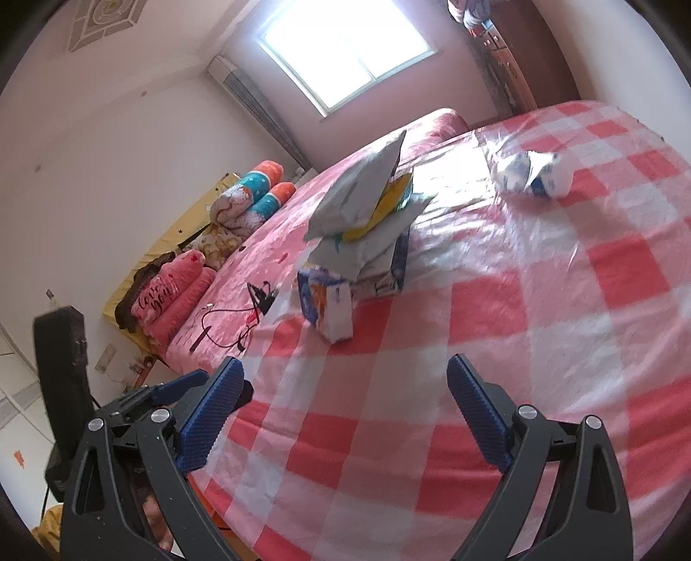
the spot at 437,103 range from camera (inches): 77.5
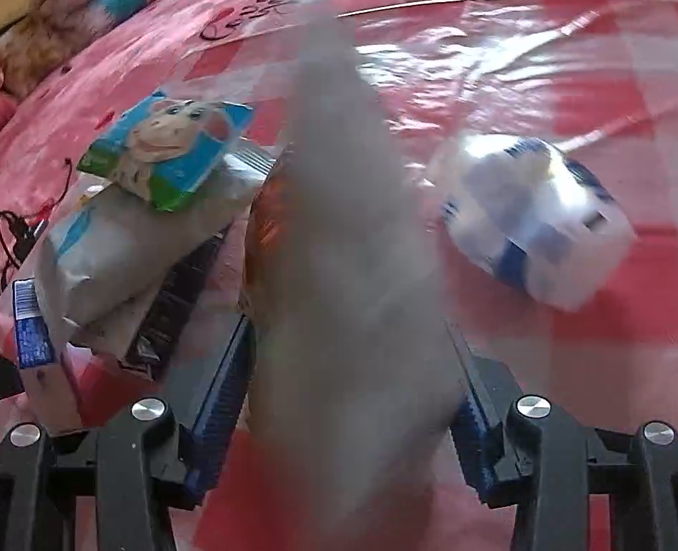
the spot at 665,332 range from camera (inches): 5.0
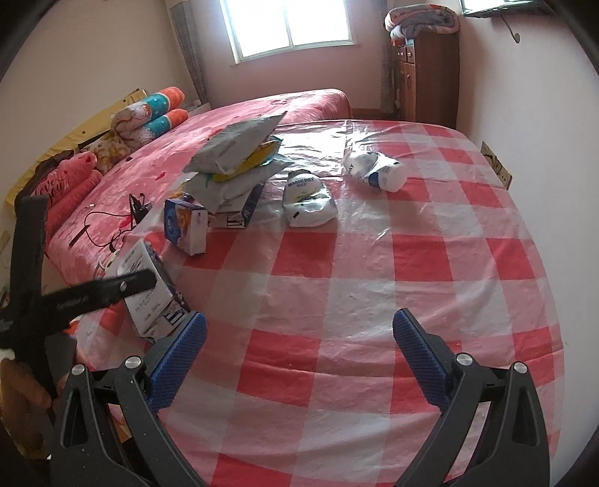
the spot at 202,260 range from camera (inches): 9.6
